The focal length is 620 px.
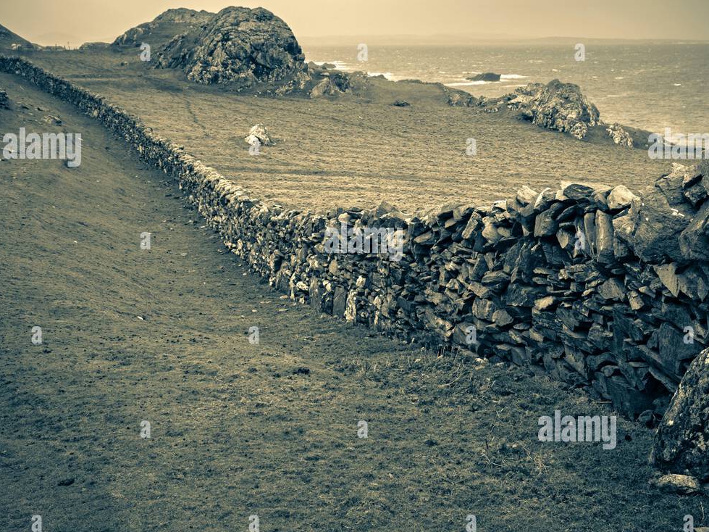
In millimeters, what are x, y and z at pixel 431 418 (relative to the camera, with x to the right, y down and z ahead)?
(1025, 2015, 8167)

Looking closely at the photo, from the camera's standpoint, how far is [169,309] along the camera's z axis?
1309cm

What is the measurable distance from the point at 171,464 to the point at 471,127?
98.2 feet

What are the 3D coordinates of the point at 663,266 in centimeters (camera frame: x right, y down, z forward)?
(322, 0, 645)

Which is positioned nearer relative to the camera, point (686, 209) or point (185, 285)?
point (686, 209)

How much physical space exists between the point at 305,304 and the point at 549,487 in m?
8.01

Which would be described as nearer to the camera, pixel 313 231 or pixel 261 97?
pixel 313 231

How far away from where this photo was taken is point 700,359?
5834mm

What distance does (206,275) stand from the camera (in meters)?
15.7

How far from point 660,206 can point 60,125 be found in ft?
101

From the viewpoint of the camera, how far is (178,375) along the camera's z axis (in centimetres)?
961

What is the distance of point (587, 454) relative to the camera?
675 cm

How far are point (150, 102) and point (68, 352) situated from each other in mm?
32662

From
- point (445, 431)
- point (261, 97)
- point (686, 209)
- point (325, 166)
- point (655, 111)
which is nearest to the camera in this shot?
point (686, 209)

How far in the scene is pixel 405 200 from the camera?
18886 millimetres

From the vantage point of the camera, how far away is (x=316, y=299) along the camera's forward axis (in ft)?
43.2

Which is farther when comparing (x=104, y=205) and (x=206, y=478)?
(x=104, y=205)

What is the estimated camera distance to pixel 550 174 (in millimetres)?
22981

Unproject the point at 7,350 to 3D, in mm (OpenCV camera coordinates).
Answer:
(-5320, 1295, 9592)

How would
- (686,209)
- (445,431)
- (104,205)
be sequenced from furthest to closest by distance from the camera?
(104,205) > (445,431) > (686,209)

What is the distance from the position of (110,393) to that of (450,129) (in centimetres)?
2787

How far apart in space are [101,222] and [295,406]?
12.3m

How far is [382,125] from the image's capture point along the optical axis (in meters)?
35.0
